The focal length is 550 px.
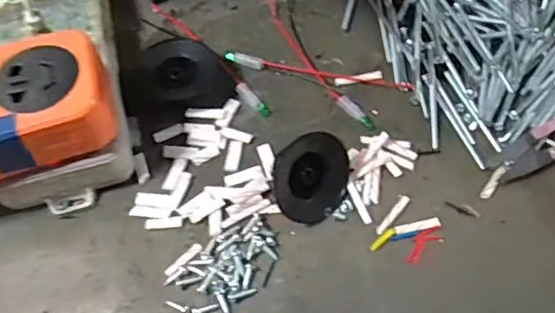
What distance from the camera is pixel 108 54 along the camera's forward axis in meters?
0.34

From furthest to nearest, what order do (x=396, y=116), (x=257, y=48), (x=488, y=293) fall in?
(x=257, y=48), (x=396, y=116), (x=488, y=293)

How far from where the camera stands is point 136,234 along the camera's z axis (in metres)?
0.30

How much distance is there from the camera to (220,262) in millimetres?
289

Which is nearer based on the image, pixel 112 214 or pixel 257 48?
pixel 112 214

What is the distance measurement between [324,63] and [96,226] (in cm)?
17.1

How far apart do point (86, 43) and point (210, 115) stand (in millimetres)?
82

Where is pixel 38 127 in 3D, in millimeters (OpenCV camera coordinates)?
(-113, -14, 269)

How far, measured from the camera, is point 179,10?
0.39 metres

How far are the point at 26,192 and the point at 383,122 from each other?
8.02 inches

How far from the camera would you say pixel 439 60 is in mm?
340

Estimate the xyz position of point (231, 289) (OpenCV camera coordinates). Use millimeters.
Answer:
(-24, 69, 282)

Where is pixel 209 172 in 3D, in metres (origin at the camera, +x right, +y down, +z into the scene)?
(-0.039, 0.010, 0.319)

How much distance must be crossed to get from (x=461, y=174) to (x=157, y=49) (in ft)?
0.66

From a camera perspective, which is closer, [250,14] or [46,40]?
[46,40]

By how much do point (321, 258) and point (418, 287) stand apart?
5.3 cm

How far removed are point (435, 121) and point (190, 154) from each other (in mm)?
147

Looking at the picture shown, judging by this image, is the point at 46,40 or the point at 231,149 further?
the point at 231,149

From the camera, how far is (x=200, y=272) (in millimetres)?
287

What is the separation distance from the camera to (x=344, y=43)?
1.196 feet

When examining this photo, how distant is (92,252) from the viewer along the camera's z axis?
11.86 inches

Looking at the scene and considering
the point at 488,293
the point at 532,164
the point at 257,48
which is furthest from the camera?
the point at 257,48

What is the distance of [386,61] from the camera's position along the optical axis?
13.84 inches
